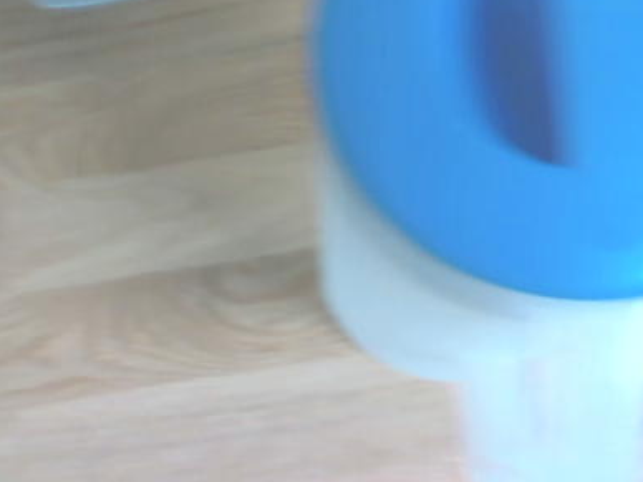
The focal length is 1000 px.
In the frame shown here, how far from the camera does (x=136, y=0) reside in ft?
1.572

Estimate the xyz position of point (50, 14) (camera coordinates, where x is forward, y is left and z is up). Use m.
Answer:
(0.477, 0.130, 0.109)

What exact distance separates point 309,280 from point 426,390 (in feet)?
0.231

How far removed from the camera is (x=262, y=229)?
45.8cm

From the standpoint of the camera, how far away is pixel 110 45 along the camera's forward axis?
0.474m

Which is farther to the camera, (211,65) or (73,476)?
(211,65)

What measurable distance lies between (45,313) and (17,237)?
0.038 meters

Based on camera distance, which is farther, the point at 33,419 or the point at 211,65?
the point at 211,65

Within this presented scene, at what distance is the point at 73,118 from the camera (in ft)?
1.529

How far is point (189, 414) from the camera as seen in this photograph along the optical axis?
43.9 centimetres

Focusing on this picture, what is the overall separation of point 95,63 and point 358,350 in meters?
0.183

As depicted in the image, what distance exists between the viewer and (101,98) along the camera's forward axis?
46.8cm

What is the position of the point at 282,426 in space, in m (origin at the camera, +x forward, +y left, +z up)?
(0.438, 0.017, -0.080)

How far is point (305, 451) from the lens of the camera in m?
0.436

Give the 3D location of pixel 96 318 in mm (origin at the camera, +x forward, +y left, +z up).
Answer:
(447, 100, -35)

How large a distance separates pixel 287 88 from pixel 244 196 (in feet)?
0.184

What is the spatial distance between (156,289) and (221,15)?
0.136m

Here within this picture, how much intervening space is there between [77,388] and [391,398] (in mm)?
138

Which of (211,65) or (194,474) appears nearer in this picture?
(194,474)

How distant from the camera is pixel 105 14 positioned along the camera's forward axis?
47.7cm

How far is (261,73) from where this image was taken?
47.3cm
